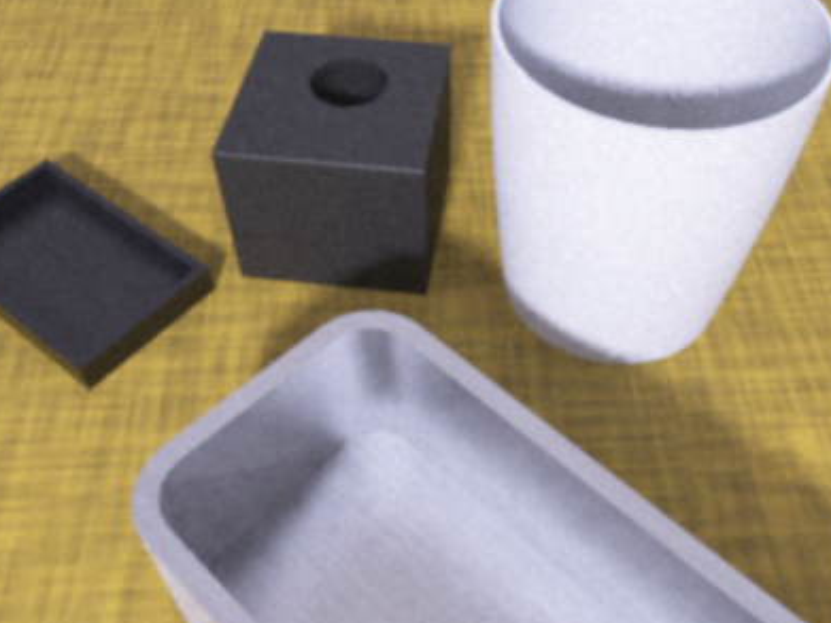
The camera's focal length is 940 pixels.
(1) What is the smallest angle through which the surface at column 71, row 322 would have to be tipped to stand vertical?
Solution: 90 deg.
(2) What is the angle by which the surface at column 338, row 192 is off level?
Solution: 90 deg.
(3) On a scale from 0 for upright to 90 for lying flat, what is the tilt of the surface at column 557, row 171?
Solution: 3 deg.
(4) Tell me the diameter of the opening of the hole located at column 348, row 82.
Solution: 25 millimetres.
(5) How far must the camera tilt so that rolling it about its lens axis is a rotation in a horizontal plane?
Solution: 39 deg.
